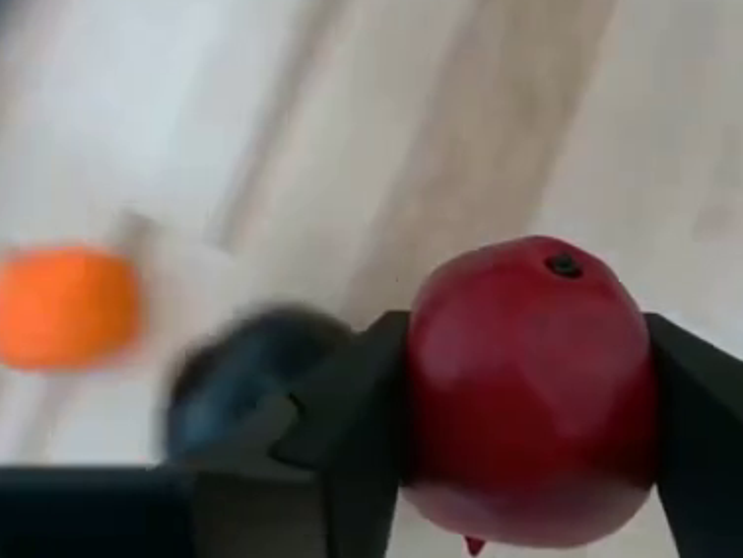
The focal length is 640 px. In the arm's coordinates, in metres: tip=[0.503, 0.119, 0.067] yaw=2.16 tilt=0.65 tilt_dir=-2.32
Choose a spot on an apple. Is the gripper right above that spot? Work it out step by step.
Apple: at (533, 389)
Spot straight below the gripper: (524, 338)
Error right in the picture: about 0.003 m
Error up in the picture: about -0.009 m
Picture right, in the arm's axes = (cos(yaw), sin(yaw)) = (cos(2.16), sin(2.16)) = (-0.556, 0.831)
Picture up, in the arm's axes = (-sin(yaw), cos(yaw)) = (-0.831, -0.556)
Move = error right * picture right + error up * picture up = 0.003 * (-0.556, 0.831) + (-0.009) * (-0.831, -0.556) = (0.006, 0.007) m
Target = tip + move = (0.503, 0.119) + (0.006, 0.007) = (0.509, 0.126) m
Length of the move = sqrt(0.006^2 + 0.007^2) = 0.009 m
Lined up (within 0.02 m)? 0.009 < 0.02, so yes
